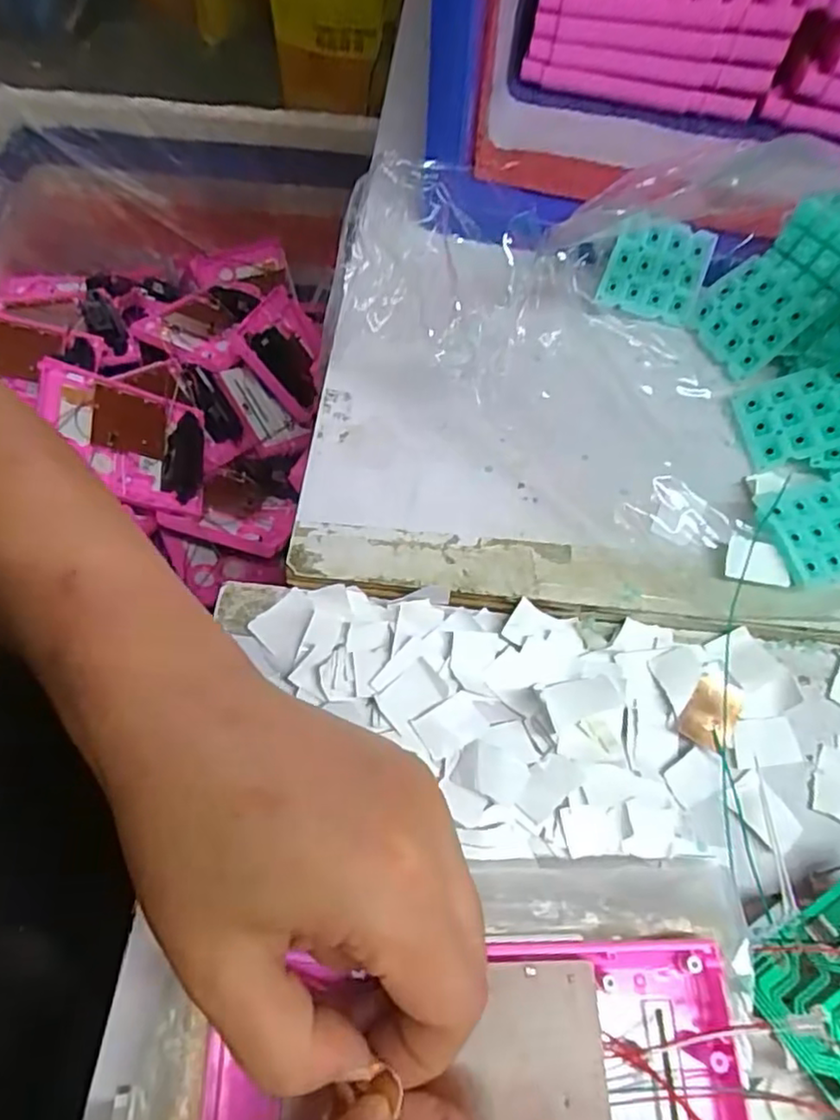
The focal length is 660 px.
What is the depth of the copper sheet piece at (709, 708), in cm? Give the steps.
Endpoints: (730, 684), (695, 746)
True size ≈ 3.0 cm
Size in the image = √((730 − 695)² + (746 − 684)²) = 71 px
Distance = focal length × true size / size in the image = 660 × 3.0 / 71 = 27.9 cm
